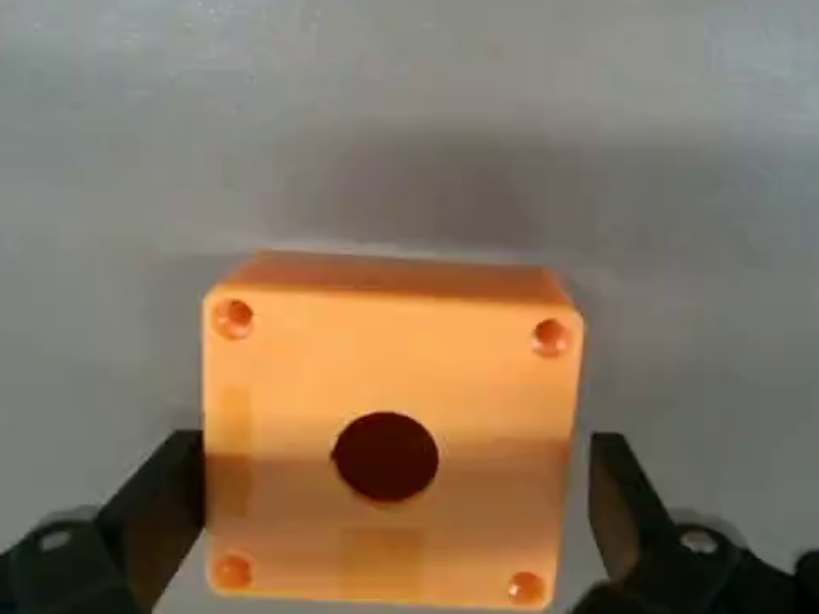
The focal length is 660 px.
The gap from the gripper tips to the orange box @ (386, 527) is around 21 mm.
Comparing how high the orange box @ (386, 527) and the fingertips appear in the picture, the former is lower.
